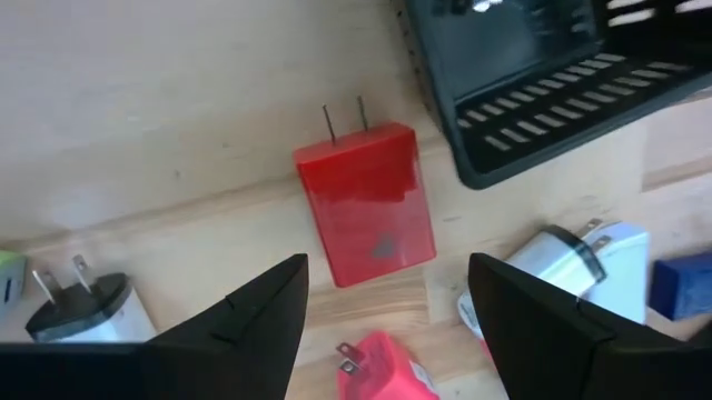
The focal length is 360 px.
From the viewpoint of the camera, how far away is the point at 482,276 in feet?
0.318

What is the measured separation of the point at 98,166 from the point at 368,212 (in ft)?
0.347

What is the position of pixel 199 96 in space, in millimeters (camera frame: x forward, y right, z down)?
(136, -61, -41)

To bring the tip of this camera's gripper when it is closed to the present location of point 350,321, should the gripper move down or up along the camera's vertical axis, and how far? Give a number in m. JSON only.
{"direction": "down", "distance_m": 0.041}

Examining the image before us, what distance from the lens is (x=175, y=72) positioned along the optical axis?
0.132m

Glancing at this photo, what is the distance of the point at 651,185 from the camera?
19.3cm

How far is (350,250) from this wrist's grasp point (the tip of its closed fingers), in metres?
0.033

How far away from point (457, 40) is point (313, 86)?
6.2 cm

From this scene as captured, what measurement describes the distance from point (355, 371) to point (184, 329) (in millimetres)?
127

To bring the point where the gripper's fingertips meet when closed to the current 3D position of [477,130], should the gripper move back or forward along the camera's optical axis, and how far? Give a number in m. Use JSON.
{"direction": "forward", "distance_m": 0.024}

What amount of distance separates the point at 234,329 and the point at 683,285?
249 mm

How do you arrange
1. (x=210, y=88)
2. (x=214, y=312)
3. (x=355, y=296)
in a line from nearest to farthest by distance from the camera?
(x=214, y=312) < (x=210, y=88) < (x=355, y=296)

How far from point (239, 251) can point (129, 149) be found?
6.0 centimetres

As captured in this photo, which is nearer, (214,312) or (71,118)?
(214,312)

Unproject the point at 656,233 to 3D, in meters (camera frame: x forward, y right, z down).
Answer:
(0.205, 0.172, 0.018)

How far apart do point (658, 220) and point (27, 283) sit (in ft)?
1.026

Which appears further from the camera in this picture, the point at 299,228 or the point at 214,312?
the point at 299,228

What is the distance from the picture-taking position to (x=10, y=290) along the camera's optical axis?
0.143 meters

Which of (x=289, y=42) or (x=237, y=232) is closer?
(x=289, y=42)

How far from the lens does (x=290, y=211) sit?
159 mm

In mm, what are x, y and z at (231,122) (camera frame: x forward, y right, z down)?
(142, -50, -32)

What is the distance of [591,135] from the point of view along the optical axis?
0.112 metres

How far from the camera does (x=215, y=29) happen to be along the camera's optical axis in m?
0.130

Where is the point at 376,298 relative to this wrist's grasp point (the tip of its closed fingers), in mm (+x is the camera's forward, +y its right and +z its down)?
(73, -1, 29)

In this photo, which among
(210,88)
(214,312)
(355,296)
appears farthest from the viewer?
(355,296)

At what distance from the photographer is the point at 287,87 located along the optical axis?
14.1 cm

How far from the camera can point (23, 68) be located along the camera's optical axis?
123mm
